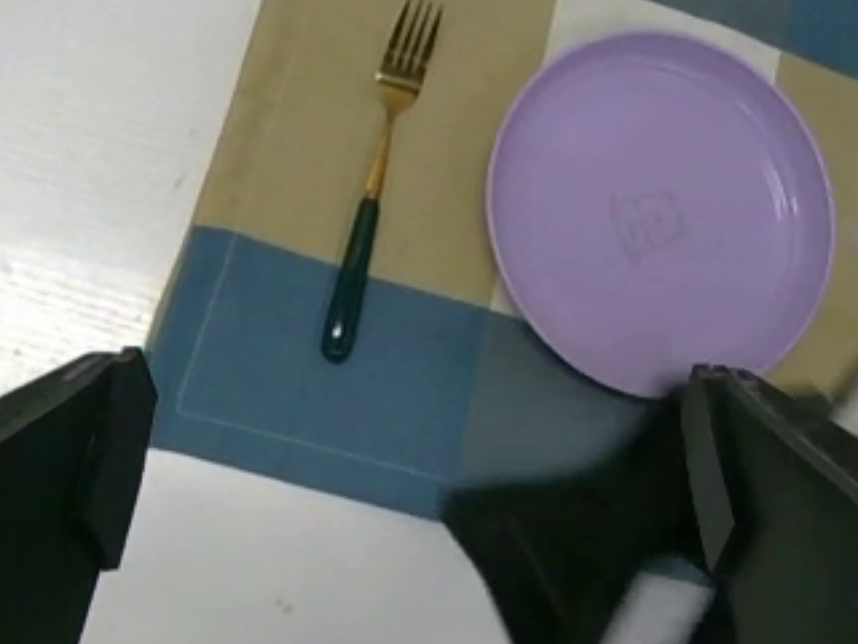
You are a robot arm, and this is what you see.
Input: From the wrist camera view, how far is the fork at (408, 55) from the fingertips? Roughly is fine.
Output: 0.43 meters.
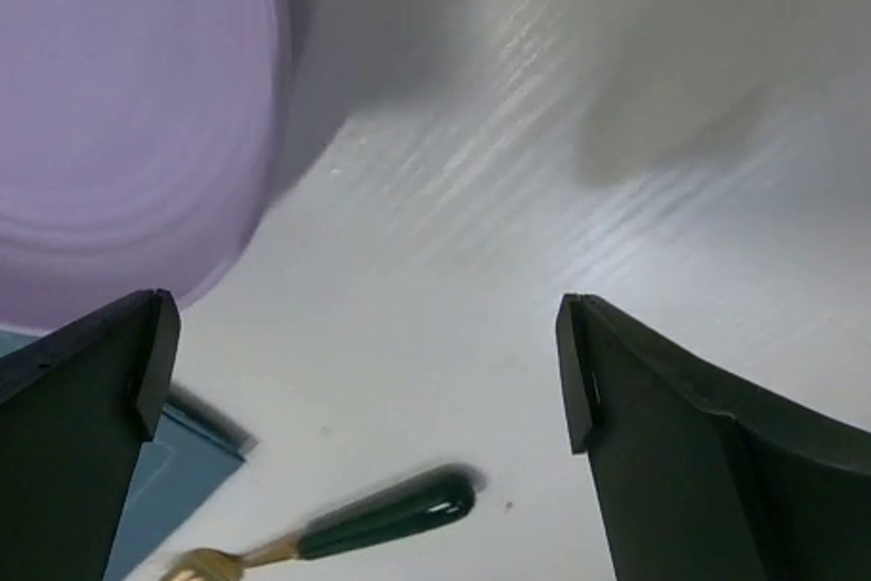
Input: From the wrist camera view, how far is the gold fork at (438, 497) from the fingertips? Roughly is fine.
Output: 0.11 meters.
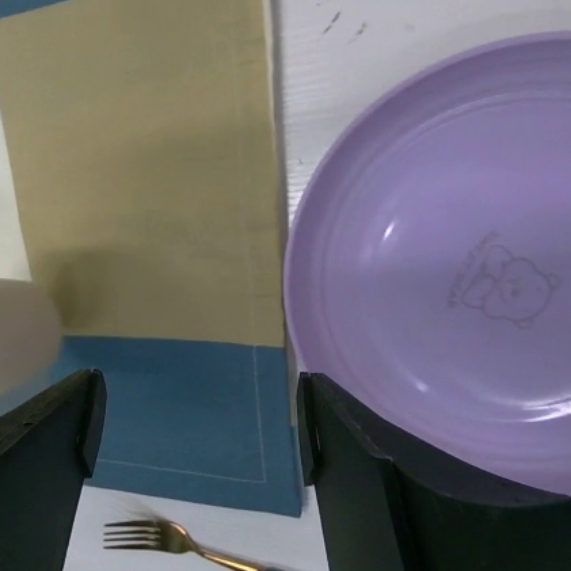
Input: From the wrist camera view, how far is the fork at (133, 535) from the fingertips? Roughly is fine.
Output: 0.26 meters.
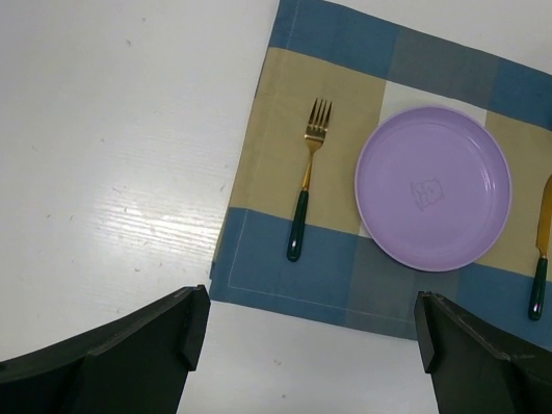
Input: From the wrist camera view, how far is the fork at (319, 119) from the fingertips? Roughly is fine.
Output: 0.38 meters.
